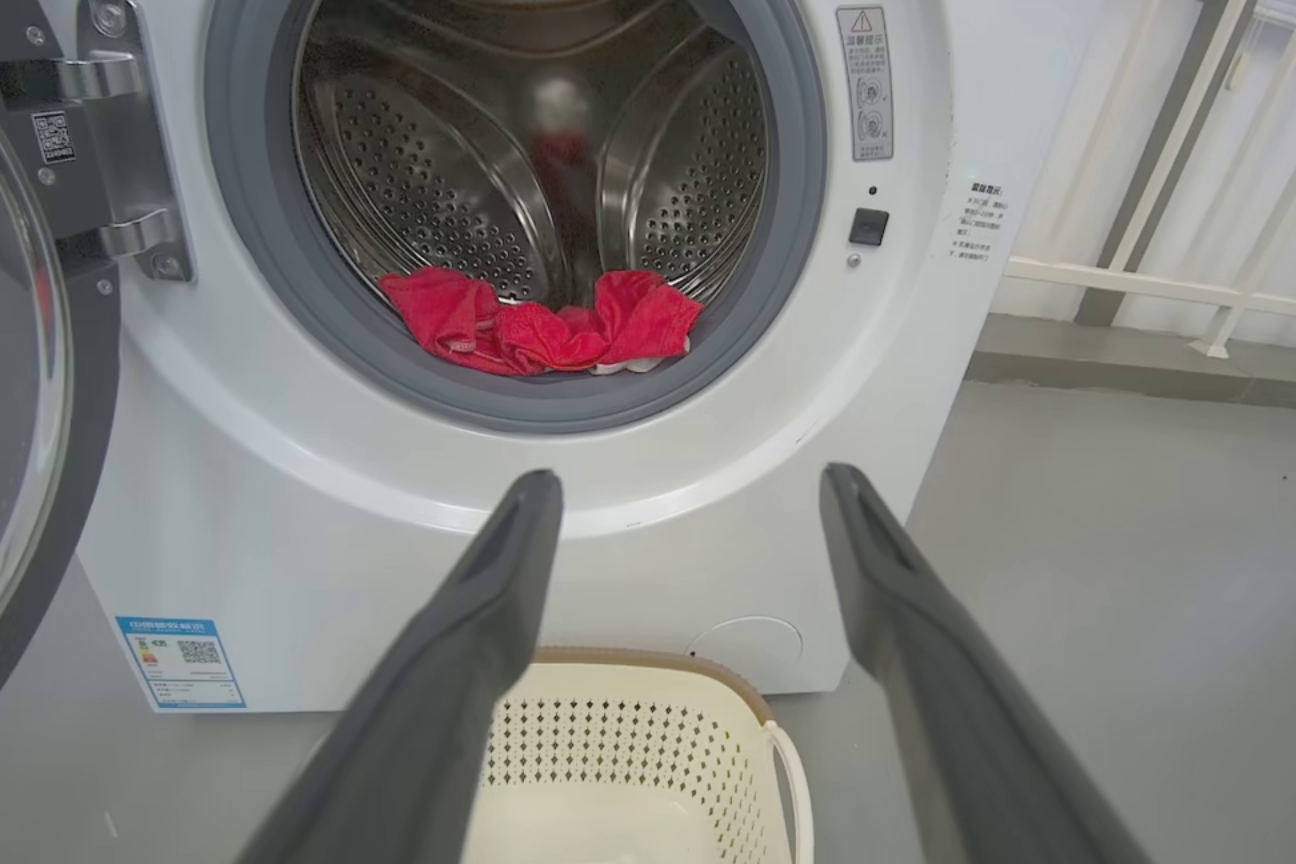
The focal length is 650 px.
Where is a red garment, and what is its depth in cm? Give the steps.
Pixel: (488, 335)
Opposite edges: (405, 320), (691, 325)
Size in pixels = √((691 - 405)² + (325 - 320)²) = 286 px
Physical size ≈ 21.2 cm
Depth = focal length × physical size / size in pixels = 650 × 21.2 / 286 = 48.2 cm
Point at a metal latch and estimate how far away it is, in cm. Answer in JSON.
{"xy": [103, 82], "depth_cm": 31.8}
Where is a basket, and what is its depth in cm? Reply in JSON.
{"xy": [636, 735], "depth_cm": 56.3}
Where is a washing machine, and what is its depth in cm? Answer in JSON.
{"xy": [222, 111], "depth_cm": 36.3}
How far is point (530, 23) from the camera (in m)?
0.62
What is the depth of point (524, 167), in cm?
69.2
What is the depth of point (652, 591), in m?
0.57
